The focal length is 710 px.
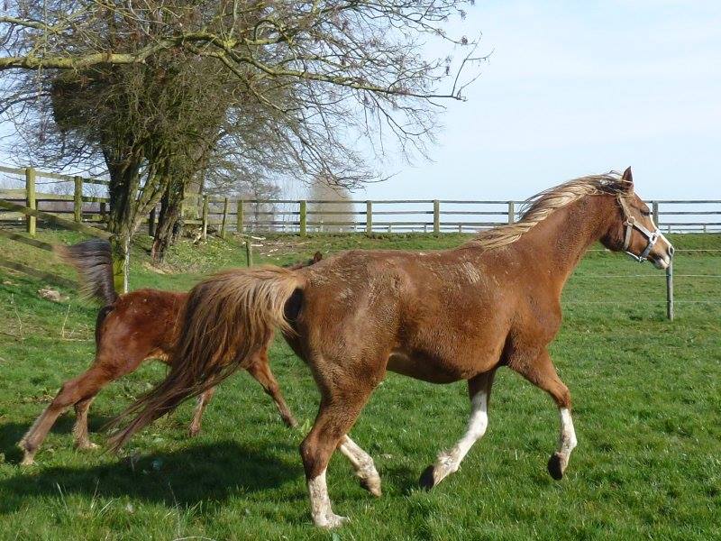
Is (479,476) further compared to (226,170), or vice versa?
(226,170)

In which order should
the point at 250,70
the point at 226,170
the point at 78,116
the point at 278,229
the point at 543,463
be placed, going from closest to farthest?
the point at 543,463 → the point at 250,70 → the point at 78,116 → the point at 226,170 → the point at 278,229

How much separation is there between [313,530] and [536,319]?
2210mm

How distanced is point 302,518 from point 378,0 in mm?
8402

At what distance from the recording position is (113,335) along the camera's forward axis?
21.4 feet

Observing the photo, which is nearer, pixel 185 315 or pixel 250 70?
pixel 185 315

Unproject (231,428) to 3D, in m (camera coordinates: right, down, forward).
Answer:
(-1.29, 1.57, 7.10)

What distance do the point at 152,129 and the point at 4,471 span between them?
1389cm

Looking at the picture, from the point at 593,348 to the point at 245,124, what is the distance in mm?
10570

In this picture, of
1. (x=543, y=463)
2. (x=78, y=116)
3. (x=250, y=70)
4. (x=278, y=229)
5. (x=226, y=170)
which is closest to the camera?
(x=543, y=463)

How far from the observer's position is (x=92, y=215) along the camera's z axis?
24.0 metres

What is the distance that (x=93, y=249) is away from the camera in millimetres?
6965

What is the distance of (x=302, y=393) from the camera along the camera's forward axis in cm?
873

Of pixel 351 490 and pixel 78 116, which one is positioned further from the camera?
pixel 78 116

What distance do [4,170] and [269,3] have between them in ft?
40.6

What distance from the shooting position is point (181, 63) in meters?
13.2

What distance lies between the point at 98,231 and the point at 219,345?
27.1ft

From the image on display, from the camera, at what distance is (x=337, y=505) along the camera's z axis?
497 cm

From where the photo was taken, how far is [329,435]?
179 inches

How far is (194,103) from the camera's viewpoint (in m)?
17.1

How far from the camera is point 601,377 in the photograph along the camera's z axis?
9422 millimetres

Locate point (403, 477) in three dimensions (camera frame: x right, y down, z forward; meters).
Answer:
(0.33, 1.61, 5.56)

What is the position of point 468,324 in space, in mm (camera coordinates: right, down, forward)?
(751, 374, 4977)
